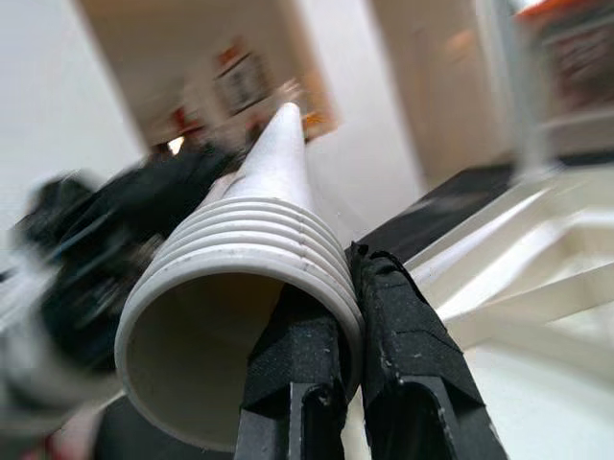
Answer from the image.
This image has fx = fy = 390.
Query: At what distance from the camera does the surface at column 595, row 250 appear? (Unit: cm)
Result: Its depth is about 36.5cm.
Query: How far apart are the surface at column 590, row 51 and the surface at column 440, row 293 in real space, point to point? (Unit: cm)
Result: Straight line: 86.3cm.
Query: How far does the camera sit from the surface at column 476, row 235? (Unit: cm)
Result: 43.8cm.
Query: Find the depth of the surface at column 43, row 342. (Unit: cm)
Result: 18.4cm.
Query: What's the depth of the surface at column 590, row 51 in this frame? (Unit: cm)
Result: 89.2cm or so.
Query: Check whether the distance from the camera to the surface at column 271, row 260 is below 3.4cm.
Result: No
